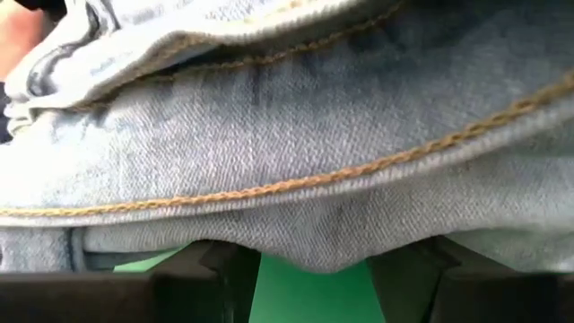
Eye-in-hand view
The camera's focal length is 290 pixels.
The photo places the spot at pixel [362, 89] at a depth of 6.3cm.
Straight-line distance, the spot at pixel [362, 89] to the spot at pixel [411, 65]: 1.1cm.
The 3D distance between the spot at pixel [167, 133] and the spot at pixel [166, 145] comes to 0.3cm.
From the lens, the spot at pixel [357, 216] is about 6.6cm away.
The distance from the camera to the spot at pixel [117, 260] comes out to 8.1cm.
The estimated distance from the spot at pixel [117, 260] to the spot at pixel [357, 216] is 6.7cm.
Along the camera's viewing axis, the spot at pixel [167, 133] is 6.6cm out.
